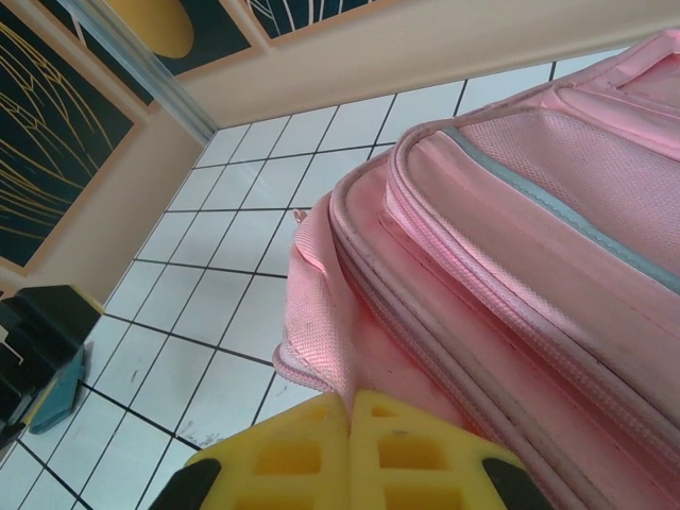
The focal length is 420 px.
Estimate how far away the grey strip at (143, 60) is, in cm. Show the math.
True size ≈ 5.1 cm
Endpoints: (130, 73), (151, 53)
Size in the image = sqrt((151 - 130)^2 + (73 - 53)^2) = 29 px
Depth = focal length * true size / size in the image = 420 * 5.1 / 29 = 73.9 cm
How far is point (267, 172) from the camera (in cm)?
64.0
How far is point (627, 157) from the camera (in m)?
0.233
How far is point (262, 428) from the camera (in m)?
0.073
